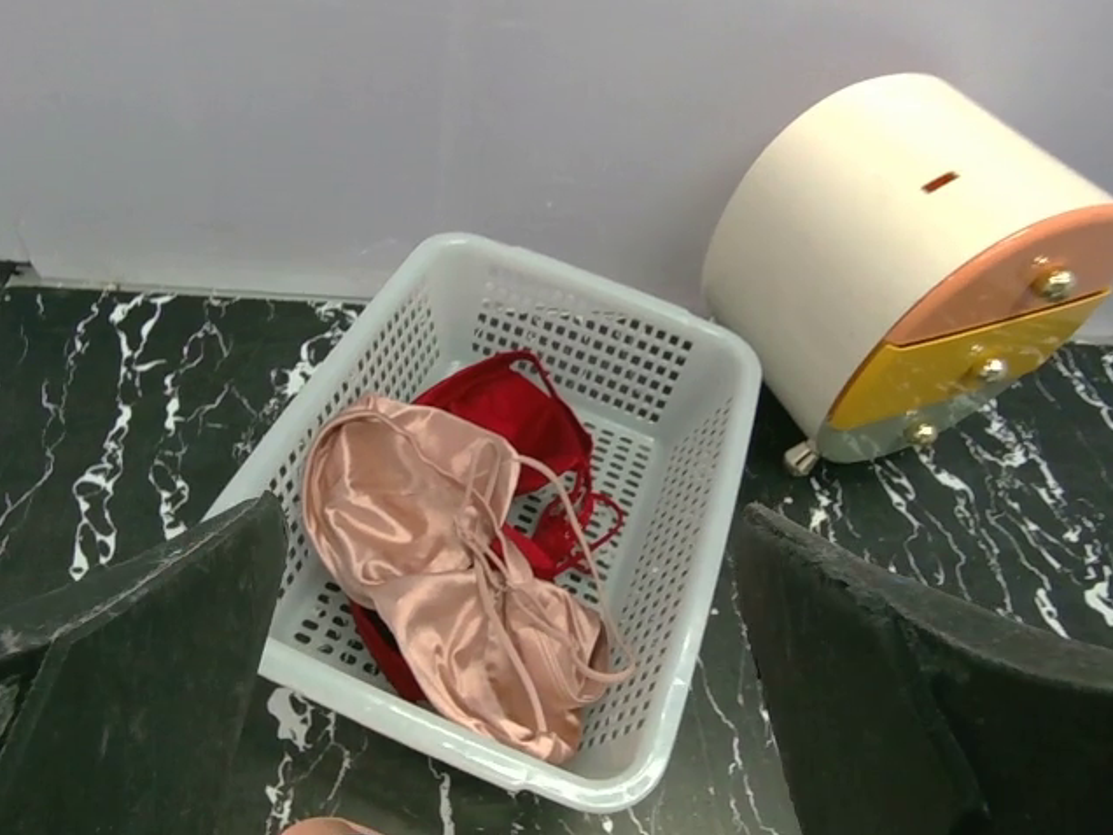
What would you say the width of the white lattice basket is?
approximately 26.4 centimeters
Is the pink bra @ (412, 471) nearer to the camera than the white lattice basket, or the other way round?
the pink bra
